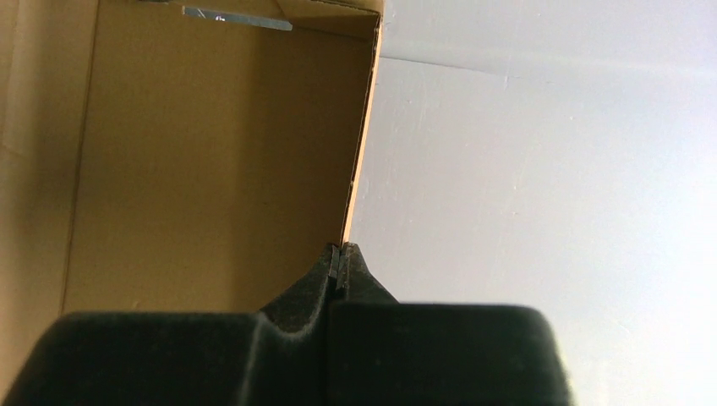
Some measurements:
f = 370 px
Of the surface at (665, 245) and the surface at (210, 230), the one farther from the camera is the surface at (665, 245).
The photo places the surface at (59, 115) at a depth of 6.2 in.
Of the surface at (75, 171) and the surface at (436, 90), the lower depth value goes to the surface at (75, 171).
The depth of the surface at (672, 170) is 21.1 in.
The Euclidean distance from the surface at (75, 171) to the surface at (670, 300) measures 29.7 in.
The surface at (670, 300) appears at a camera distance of 22.4 in.
